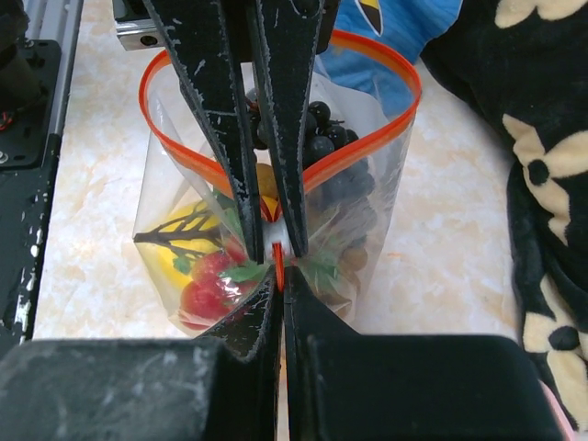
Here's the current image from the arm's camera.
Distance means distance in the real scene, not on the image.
Going straight from point (63, 16) to point (479, 278) covers 64 cm.
Point (131, 174) appears at a camera distance of 40 cm.
The distance from the camera to point (63, 16) comes out to 50 cm.
Checking point (485, 133) against point (566, 189), the one with less depth is point (566, 189).
The estimated distance from point (485, 133) to point (50, 175) is 53 cm.
Measured from the camera, point (479, 278) is 38 cm away.
